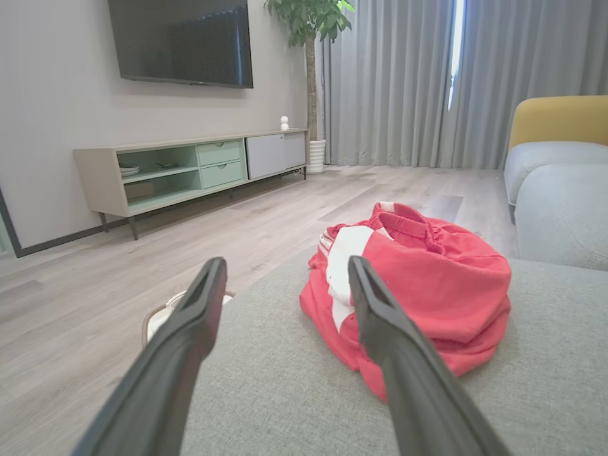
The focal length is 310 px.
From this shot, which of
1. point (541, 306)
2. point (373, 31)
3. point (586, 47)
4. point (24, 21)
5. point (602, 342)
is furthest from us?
point (373, 31)

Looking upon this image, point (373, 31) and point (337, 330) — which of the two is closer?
point (337, 330)

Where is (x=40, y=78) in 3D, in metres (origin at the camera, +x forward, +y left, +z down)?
(1.471, 1.330, -0.758)

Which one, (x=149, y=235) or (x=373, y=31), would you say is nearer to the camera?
(x=149, y=235)

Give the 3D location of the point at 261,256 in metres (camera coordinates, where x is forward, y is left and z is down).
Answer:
(1.423, 0.195, 0.135)

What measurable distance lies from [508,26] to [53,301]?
157.43 inches

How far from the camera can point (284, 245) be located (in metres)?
1.53

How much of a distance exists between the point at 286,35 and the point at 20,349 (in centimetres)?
334.2

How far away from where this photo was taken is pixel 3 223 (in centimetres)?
142.7

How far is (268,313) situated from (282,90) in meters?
3.24

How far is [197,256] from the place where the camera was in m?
1.45

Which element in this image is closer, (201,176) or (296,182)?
(201,176)

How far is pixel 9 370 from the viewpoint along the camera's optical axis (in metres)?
0.75

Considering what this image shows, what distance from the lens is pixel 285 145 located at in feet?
9.14

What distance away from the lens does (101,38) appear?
5.556 ft

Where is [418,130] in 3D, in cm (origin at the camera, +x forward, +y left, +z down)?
(353.7, -125.9, -107.9)

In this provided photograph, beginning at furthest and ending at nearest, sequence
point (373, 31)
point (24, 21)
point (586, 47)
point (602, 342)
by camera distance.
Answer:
point (373, 31) → point (586, 47) → point (24, 21) → point (602, 342)

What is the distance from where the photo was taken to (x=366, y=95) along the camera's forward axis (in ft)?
12.13

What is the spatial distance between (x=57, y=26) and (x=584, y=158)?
2.66 metres

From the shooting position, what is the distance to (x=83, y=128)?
5.511 ft

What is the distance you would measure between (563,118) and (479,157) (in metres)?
1.06

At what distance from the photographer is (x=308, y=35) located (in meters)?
3.13

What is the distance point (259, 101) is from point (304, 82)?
34.24 inches
